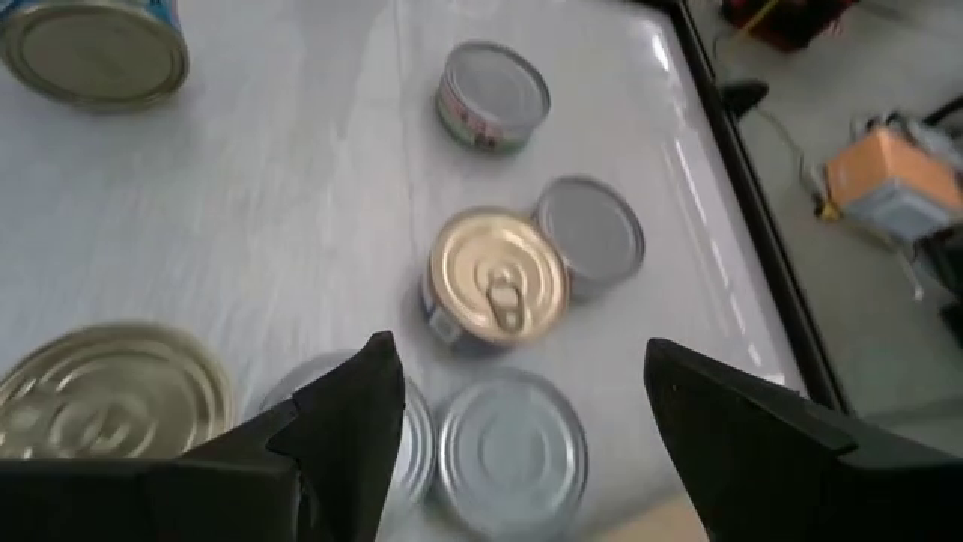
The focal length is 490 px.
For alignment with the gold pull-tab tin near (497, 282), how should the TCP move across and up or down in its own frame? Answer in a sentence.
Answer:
To center the gold pull-tab tin near (497, 282) on the tool axis, the gripper moves 5 millimetres to the left and 47 millimetres down.
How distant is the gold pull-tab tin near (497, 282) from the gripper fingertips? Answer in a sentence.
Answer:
The fingertips are 170 millimetres from the gold pull-tab tin near (497, 282).
